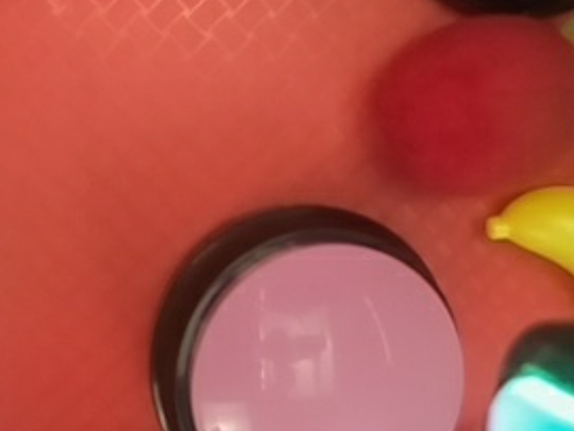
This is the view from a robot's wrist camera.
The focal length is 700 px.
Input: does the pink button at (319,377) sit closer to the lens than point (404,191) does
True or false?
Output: True
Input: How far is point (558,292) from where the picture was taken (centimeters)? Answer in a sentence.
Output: In camera coordinates, point (558,292) has a depth of 22.4 cm.
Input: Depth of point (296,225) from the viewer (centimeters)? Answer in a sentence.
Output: Point (296,225) lies at roughly 18.6 cm from the camera.
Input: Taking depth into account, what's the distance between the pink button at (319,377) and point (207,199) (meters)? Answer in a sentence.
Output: The Euclidean distance from the pink button at (319,377) to point (207,199) measures 0.059 m.
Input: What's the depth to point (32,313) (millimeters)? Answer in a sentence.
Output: Point (32,313) lies at roughly 196 mm from the camera.
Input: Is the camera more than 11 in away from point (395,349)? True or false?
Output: False
